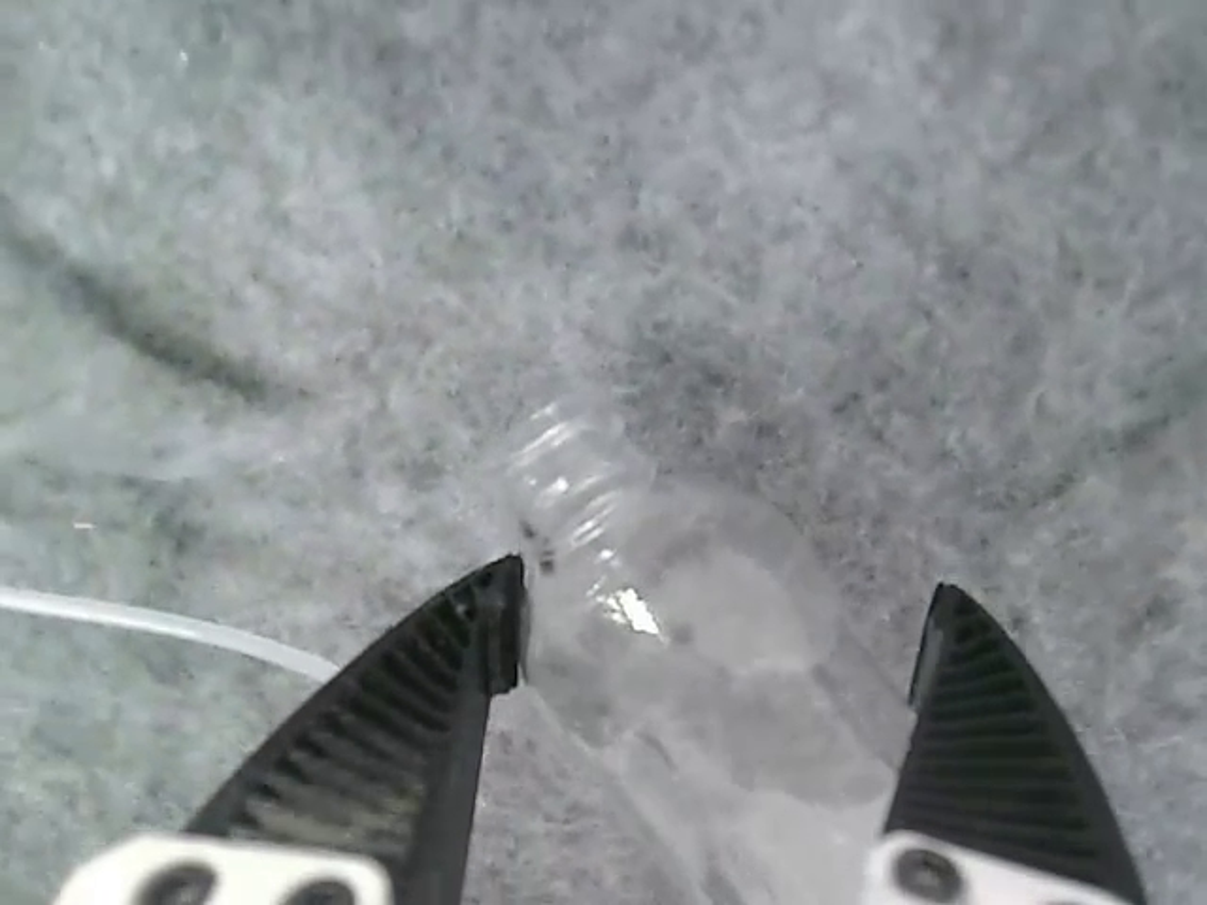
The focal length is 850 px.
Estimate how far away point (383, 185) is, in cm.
12.2
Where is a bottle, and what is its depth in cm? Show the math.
Pixel: (693, 651)
Endpoints: (583, 742), (816, 564)
Size in pixels = √((816 − 583)² + (742 − 564)²) = 293 px
Physical size ≈ 4.8 cm
Depth = focal length × physical size / size in pixels = 850 × 4.8 / 293 = 13.9 cm
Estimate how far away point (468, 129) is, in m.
0.120
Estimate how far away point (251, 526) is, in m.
0.136
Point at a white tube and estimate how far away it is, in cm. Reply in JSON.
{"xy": [89, 611], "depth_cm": 14.0}
